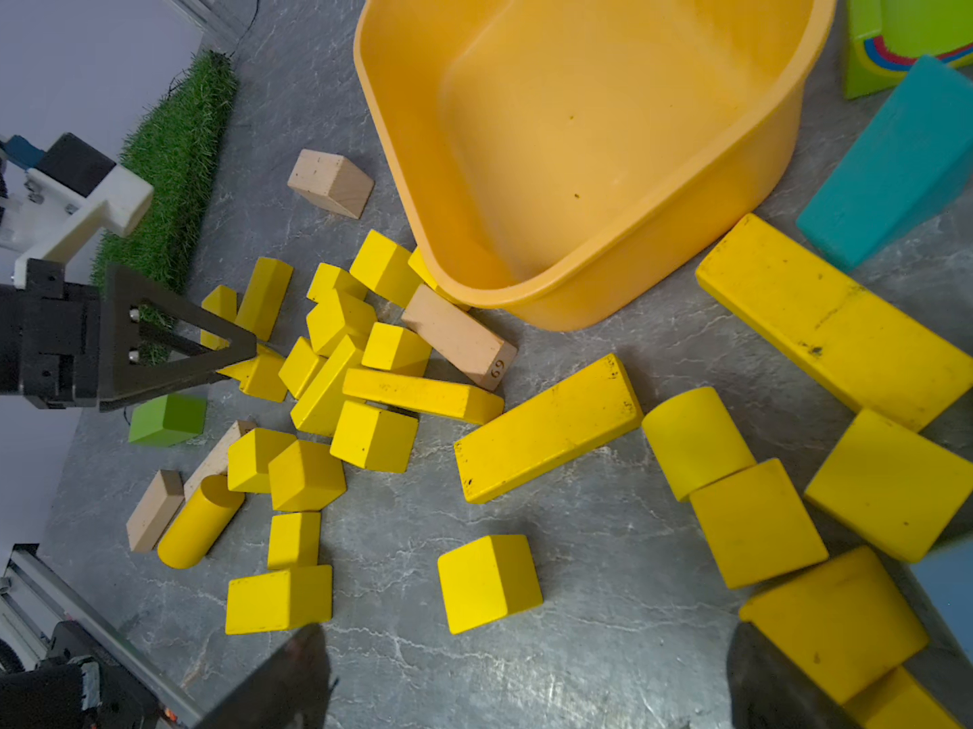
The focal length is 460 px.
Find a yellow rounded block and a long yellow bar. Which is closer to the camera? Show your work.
Yellow rounded block: at (689, 426), depth ≈ 15.9 cm
Long yellow bar: at (585, 412), depth ≈ 19.5 cm
Depths: 15.9 < 19.5
Answer: yellow rounded block
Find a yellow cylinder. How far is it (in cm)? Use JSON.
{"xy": [211, 508], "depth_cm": 31.0}
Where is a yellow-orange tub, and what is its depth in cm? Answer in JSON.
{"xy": [589, 130], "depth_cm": 24.1}
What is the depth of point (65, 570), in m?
0.460
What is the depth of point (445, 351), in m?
0.243
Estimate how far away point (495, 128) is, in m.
0.276
